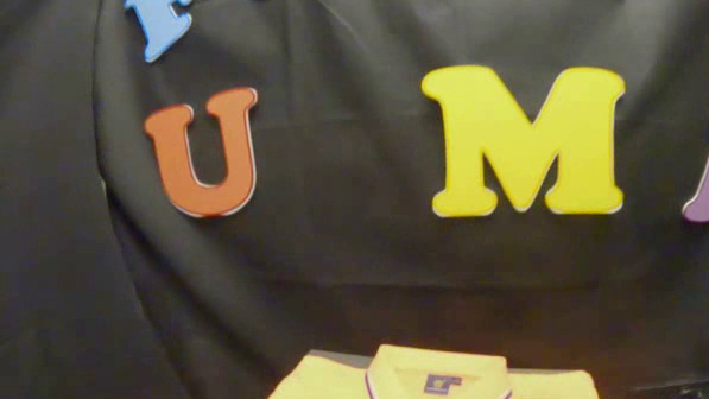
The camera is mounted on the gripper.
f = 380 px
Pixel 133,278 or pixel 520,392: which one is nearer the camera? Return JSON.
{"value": "pixel 520,392"}

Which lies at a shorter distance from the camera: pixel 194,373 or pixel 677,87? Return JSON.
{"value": "pixel 677,87"}

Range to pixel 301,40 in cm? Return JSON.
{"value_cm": 71.5}

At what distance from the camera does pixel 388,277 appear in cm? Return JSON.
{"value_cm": 78.5}

